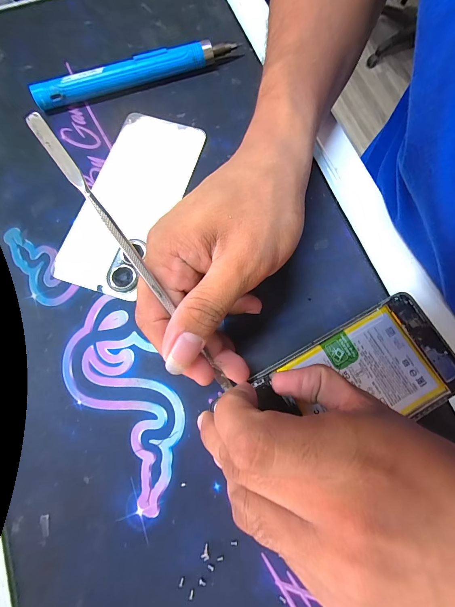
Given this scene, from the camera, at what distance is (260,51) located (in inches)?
13.07

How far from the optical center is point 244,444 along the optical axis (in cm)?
9.8

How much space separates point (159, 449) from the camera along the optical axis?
0.182m

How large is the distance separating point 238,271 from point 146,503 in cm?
15.6

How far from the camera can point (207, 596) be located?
159 mm

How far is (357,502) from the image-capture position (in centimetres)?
9.4

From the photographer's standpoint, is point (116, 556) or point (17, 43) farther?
point (17, 43)

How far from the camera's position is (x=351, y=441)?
0.102m

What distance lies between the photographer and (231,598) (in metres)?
0.160

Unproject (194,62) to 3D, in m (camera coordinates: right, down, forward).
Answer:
(-0.030, -0.219, 0.253)

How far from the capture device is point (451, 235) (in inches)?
6.41

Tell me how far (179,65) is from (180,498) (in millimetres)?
345

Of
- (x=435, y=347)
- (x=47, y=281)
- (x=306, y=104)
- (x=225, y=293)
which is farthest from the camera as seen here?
(x=47, y=281)

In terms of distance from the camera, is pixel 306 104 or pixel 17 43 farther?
pixel 17 43

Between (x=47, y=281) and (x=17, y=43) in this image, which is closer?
(x=47, y=281)

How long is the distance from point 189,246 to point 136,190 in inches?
5.42

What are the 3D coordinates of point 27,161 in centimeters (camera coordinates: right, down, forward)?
(-16.9, -12.0, 23.5)

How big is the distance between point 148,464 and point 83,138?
267 mm

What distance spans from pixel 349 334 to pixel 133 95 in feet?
0.926

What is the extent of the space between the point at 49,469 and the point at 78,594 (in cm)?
7.0

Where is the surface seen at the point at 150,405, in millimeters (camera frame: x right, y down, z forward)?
(-53, 69, 190)

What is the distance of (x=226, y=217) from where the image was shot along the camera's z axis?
0.132 m

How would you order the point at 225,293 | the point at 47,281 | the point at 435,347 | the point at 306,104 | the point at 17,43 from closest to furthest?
the point at 225,293 → the point at 306,104 → the point at 435,347 → the point at 47,281 → the point at 17,43
